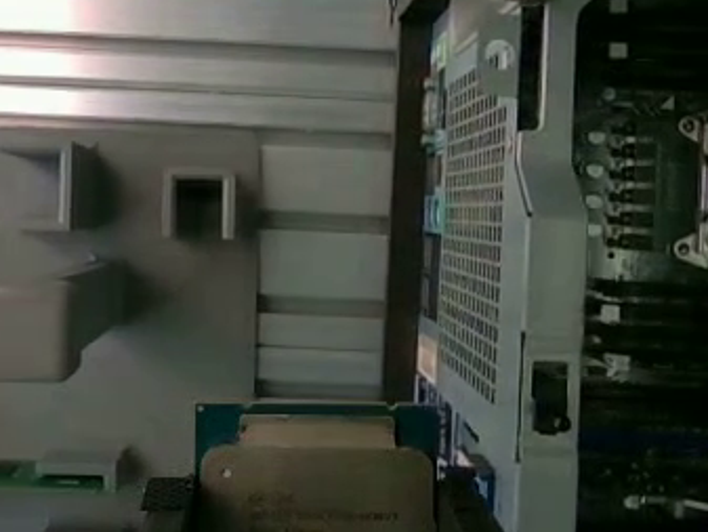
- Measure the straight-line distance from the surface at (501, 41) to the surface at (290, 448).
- Close to 14.4 cm.
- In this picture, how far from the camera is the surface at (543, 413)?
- About 23.7 cm.
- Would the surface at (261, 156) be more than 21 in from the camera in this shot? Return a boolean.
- False
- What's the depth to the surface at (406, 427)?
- Its depth is about 17.3 cm.
